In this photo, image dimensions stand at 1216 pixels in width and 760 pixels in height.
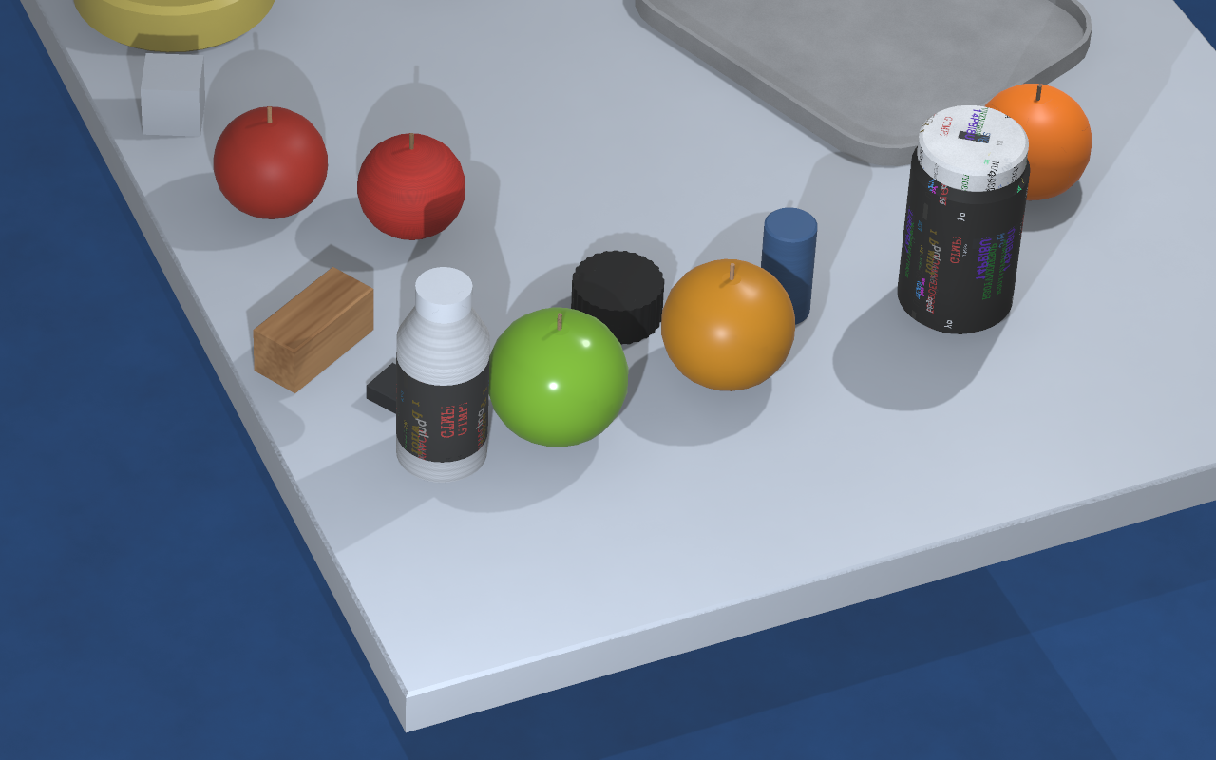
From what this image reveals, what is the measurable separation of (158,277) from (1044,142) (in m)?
1.286

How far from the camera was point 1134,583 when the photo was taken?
3341mm

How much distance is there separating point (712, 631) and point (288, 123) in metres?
0.405

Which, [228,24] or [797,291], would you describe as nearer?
[797,291]

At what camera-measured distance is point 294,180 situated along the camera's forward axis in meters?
2.415

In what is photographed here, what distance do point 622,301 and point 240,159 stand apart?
234mm

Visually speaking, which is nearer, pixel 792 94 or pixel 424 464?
pixel 424 464

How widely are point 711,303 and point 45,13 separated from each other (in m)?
0.514

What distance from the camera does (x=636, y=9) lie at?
2.608 metres

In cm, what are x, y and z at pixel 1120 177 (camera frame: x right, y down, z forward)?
(30.1, -11.9, 250.7)

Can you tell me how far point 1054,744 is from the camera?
321.2 cm

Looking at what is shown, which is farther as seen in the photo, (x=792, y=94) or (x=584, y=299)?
(x=792, y=94)

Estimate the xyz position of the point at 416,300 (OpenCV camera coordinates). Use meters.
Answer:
(-0.100, -0.042, 2.234)

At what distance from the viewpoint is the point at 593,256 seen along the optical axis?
7.868 feet

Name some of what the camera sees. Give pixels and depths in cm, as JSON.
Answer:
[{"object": "jar", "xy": [963, 219], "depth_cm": 233.5}]

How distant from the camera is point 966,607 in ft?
10.876

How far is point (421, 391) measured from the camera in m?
2.254

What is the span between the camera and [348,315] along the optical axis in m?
2.352
